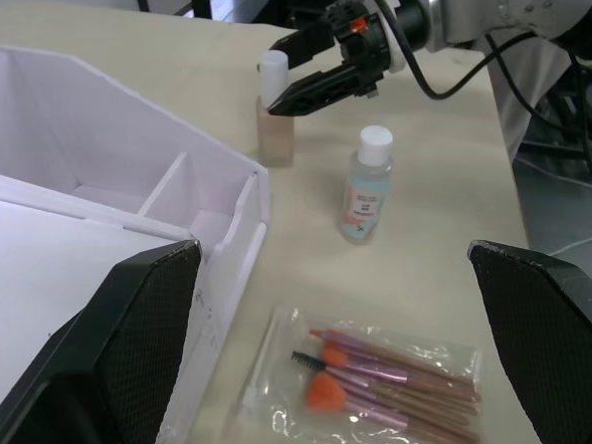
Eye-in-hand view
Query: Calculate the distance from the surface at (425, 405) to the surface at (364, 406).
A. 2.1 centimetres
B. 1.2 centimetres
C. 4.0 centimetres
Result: C.
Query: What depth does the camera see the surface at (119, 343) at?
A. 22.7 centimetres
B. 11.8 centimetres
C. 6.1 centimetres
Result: C.
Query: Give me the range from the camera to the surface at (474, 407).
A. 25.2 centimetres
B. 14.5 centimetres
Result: A.
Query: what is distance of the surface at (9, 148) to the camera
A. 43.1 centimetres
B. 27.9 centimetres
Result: B.
